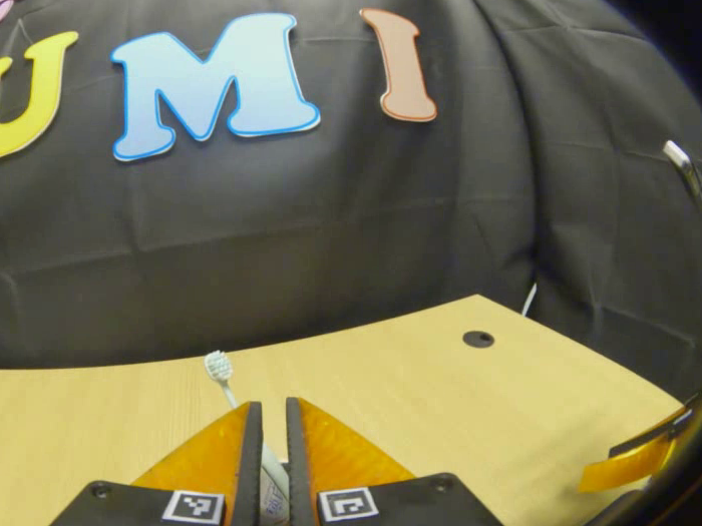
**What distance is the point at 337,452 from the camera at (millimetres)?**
91 millimetres

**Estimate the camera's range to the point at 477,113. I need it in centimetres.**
65.6 centimetres

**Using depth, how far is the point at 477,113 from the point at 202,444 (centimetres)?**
82.7 centimetres

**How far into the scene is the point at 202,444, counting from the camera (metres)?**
0.087 metres

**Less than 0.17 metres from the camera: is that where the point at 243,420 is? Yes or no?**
Yes

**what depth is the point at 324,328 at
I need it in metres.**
0.625 metres

